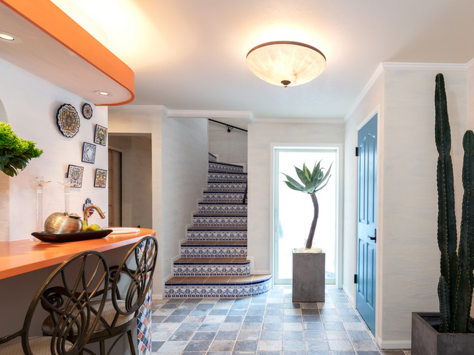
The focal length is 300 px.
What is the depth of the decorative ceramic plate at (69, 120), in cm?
209.6
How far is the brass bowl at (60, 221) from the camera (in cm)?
165.6
